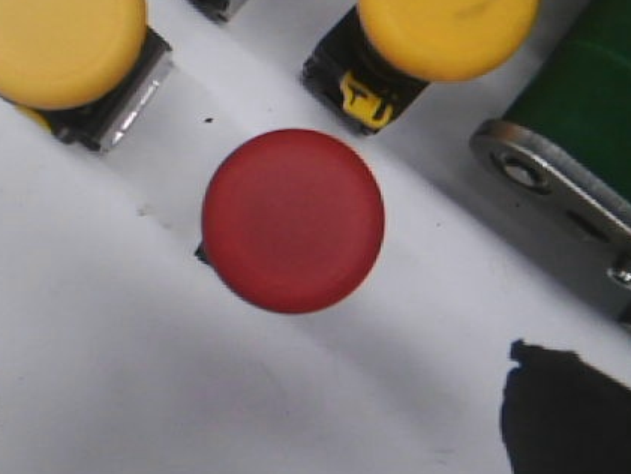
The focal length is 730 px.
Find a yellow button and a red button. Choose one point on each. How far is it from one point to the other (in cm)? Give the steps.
Yellow button: at (51, 8), depth ~ 14.7 cm
Red button: at (294, 221), depth ~ 15.0 cm
Offset across the image ~ 6.5 cm
Depth offset = 15.0 - 14.7 = 0.3 cm
Total distance = sqrt(offset across the image**2 + depth offset**2) = sqrt(6.5**2 + 0.3**2) = 6.5 cm
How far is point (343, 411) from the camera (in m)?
0.23
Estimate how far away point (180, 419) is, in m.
0.22
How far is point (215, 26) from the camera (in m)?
0.23
